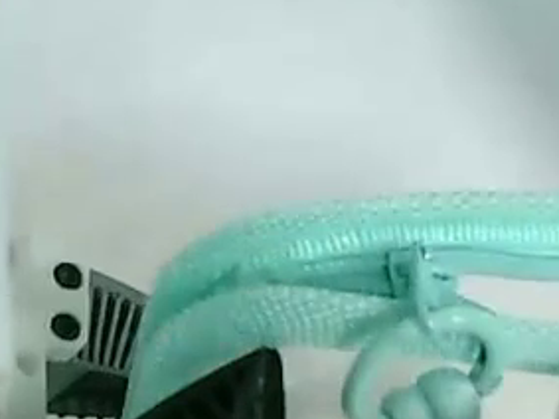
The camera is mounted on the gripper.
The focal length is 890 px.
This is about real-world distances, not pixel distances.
Query: How far is the spot at pixel column 315, row 42 located from the spot at pixel column 394, row 186? Roughly is fine. Say it as you would aloud.
Result: nine centimetres
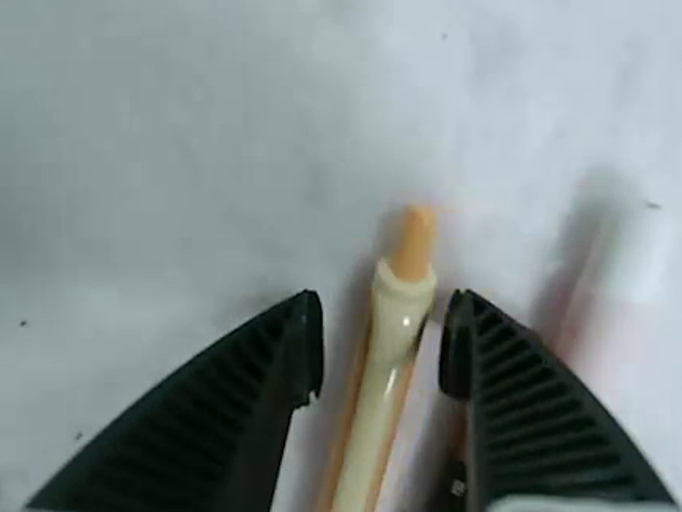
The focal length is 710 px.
Query: How far is the pen at column 369, row 448 located from the spot at pixel column 512, row 506? Roughly is fine. Say it as you would aloud.
Result: six centimetres
